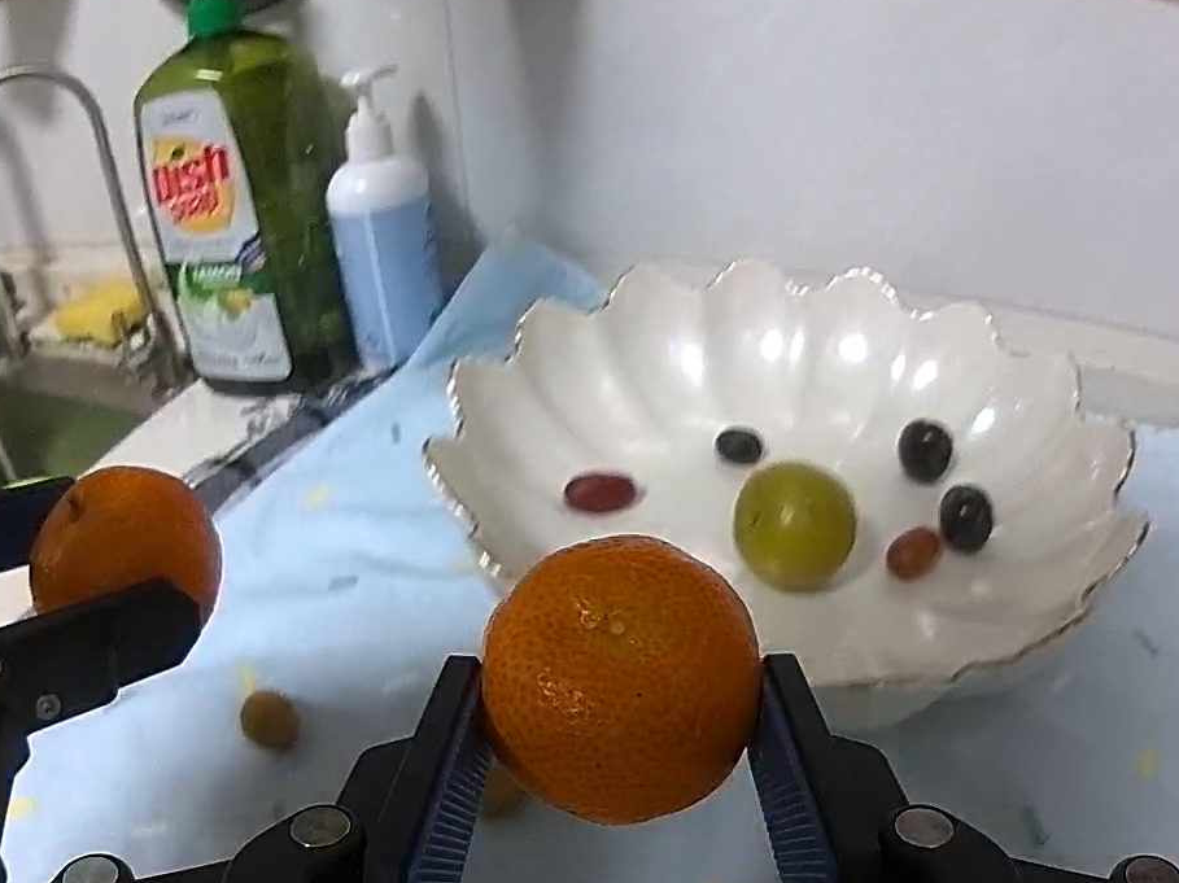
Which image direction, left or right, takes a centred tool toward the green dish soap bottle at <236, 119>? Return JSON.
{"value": "left"}
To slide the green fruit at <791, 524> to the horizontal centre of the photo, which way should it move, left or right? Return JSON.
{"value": "left"}
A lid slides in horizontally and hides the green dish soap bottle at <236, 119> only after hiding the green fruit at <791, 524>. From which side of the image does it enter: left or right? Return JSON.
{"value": "right"}
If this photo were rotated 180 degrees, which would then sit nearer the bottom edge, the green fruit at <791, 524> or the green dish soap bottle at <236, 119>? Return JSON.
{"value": "the green dish soap bottle"}
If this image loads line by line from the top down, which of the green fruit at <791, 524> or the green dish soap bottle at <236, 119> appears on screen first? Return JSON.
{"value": "the green dish soap bottle"}
